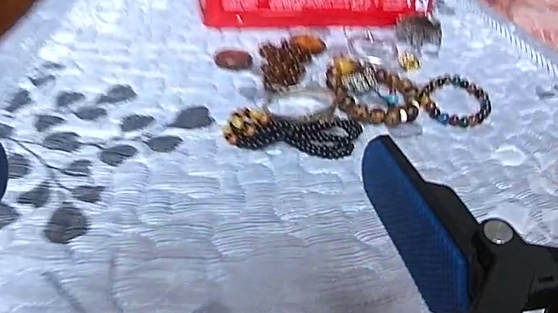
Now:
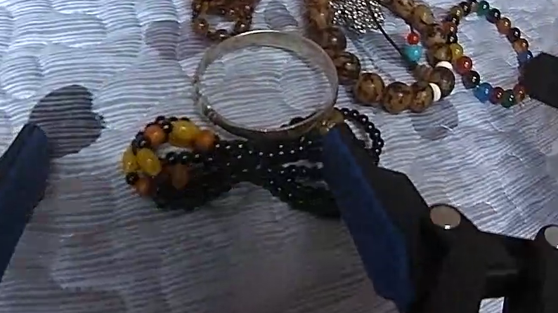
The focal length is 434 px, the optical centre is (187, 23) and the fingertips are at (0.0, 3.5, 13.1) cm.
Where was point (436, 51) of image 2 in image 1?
[410, 98]
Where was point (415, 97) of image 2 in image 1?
[387, 115]
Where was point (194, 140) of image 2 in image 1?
[258, 118]
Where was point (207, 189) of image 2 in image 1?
[264, 141]
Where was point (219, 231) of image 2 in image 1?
[269, 159]
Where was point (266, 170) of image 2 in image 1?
[295, 136]
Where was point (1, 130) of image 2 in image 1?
[160, 119]
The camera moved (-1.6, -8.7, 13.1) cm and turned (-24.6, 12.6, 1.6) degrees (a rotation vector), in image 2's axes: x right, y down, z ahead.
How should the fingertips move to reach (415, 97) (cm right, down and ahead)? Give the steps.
Same point in image 1: (387, 115)
Lens distortion: large, but it mostly cancels out here
Without the rotation = (387, 115) rotated by (24.6, -12.6, -1.6) degrees = (280, -79)
Disparity in y = -79 - 97 = -176 px
Pixels from centre = -79 - 23 = -102 px
Depth = (focal length × move down - pixels from centre × move ahead) / disparity = (434 × (-8.7) - (-102) × 13.1) / (-176) = (-3775.8 - (-1336.2)) / (-176) = -2439.6 / (-176) = 13.9 cm
Right of the camera ≈ 8.2 cm
Down from the camera ≈ 2.7 cm
Offset = (right, down, depth) - fingertips = (8.2, 2.7, 13.9) - (0.0, 3.5, 13.1) = (8.2, -0.8, 0.8) cm
Between the fingers? no
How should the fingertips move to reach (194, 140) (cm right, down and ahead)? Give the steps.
Same point in image 1: (258, 118)
Lens distortion: small
Without the rotation = (258, 118) rotated by (24.6, -12.6, -1.6) degrees = (160, -73)
Disparity in y = -73 - 140 = -213 px
Pixels from centre = -73 - 23 = -96 px
Depth = (focal length × move down - pixels from centre × move ahead) / disparity = (434 × (-8.7) - (-96) × 13.1) / (-213) = (-3775.8 - (-1257.6)) / (-213) = -2518.2 / (-213) = 11.8 cm
Right of the camera = (x - centre x) × depth / focal length = (194 - 187) × 11.8 / 434 = 0.2 cm
Down from the camera = (y - centre y) × depth / focal length = (140 - 23) × 11.8 / 434 = 3.2 cm
Offset = (right, down, depth) - fingertips = (0.2, 3.2, 11.8) - (0.0, 3.5, 13.1) = (0.2, -0.3, -1.3) cm
Between the fingers? yes
